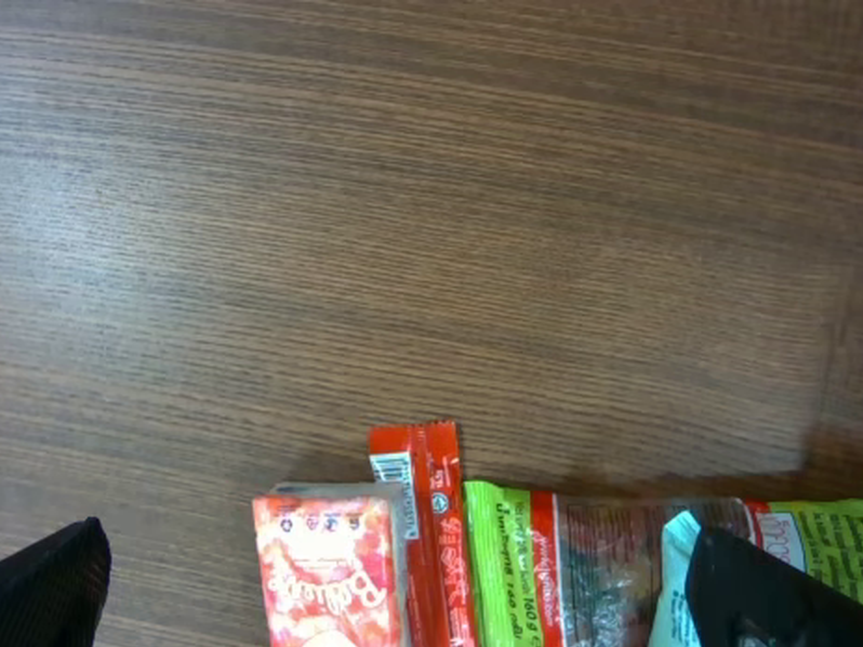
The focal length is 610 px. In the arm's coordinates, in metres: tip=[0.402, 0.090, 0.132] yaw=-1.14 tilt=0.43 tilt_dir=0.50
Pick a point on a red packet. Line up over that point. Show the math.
Red packet: pixel (413, 448)
Spot straight below the gripper: (409, 423)
Gap right in the picture ≈ 0.002 m
Gap up in the picture ≈ -0.010 m
Picture right, in the arm's axes = (cos(yaw), sin(yaw)) = (cos(-1.14), sin(-1.14)) = (0.418, -0.909)
Picture up, in the arm's axes = (-sin(yaw), cos(yaw)) = (0.909, 0.418)
Move = gap right * picture right + gap up * picture up = 0.002 * (0.418, -0.909) + (-0.010) * (0.909, 0.418) = (-0.008, -0.006) m
Goal = tip + move = (0.402, 0.090) + (-0.008, -0.006) = (0.394, 0.084) m
Length of the move = sqrt((-0.008)^2 + (-0.006)^2) = 0.010 m
Lined up already (within 0.02 m)? 0.010 < 0.02, so yes
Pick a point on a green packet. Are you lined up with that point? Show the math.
Green packet: pixel (562, 549)
Spot straight below the gripper: (409, 423)
Gap right in the picture ≈ 0.056 m
Gap up in the picture ≈ -0.042 m
Picture right, in the arm's axes = (cos(yaw), sin(yaw)) = (cos(-1.14), sin(-1.14)) = (0.418, -0.909)
Picture up, in the arm's axes = (-sin(yaw), cos(yaw)) = (0.909, 0.418)
Move = gap right * picture right + gap up * picture up = 0.056 * (0.418, -0.909) + (-0.042) * (0.909, 0.418) = (-0.015, -0.068) m
Goal = tip + move = (0.402, 0.090) + (-0.015, -0.068) = (0.387, 0.022) m
Length of the move = sqrt((-0.015)^2 + (-0.068)^2) = 0.070 m
Lined up (within 0.02 m)? 0.070 >= 0.02, so no
